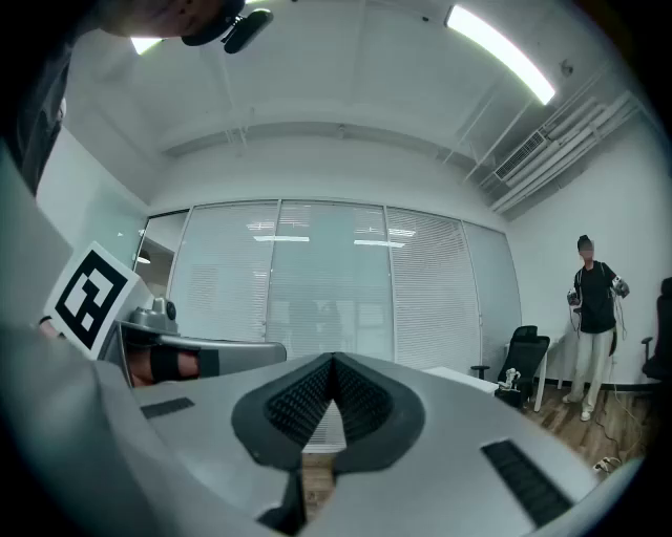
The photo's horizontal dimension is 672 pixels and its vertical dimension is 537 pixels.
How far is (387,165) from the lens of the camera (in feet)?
5.57

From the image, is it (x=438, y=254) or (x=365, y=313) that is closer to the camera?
(x=365, y=313)

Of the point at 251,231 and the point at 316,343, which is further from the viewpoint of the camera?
the point at 251,231

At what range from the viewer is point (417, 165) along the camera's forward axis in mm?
1785

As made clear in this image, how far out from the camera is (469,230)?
1625 mm

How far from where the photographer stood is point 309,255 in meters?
1.31

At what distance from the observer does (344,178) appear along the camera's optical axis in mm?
1551

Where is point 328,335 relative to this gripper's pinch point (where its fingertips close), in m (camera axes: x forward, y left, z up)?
(1.061, 0.067, -0.437)

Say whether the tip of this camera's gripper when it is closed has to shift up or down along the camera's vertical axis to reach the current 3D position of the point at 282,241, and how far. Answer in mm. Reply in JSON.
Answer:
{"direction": "up", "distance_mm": 309}

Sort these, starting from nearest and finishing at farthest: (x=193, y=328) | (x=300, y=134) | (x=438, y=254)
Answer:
(x=193, y=328) < (x=438, y=254) < (x=300, y=134)

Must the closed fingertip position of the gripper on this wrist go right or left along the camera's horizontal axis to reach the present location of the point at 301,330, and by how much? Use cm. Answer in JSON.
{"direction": "left", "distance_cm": 26.6}

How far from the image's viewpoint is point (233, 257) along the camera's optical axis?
1.22 metres

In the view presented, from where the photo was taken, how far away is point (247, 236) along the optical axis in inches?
50.50

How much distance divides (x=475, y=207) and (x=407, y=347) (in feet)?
6.98

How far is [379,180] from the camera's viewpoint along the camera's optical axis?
5.255 feet

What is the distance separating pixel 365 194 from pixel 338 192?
0.928 ft

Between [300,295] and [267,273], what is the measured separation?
0.33m

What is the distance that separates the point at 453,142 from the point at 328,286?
2.38 metres

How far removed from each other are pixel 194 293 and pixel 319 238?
1207mm

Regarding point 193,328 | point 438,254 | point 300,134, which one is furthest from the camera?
point 300,134

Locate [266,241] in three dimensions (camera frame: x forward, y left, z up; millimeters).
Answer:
(1290, 618, 257)

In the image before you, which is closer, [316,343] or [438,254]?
[316,343]

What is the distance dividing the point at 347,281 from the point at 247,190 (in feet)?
4.47

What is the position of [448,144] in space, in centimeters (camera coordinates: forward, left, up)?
(147.6, -144.4, 165.8)

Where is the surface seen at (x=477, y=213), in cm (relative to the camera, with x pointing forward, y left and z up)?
(170.7, -193.2, 80.6)

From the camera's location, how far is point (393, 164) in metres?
1.72

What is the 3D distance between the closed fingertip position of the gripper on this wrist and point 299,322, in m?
1.15
